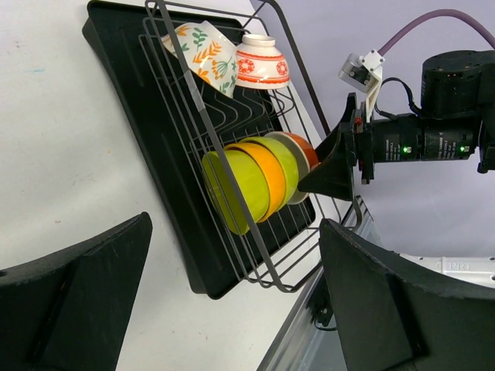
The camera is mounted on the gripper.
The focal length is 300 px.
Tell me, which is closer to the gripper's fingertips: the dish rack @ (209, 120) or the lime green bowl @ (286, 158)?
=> dish rack
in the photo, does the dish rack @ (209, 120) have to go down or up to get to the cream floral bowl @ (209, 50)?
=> up
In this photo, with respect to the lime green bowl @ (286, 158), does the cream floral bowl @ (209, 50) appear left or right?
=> left
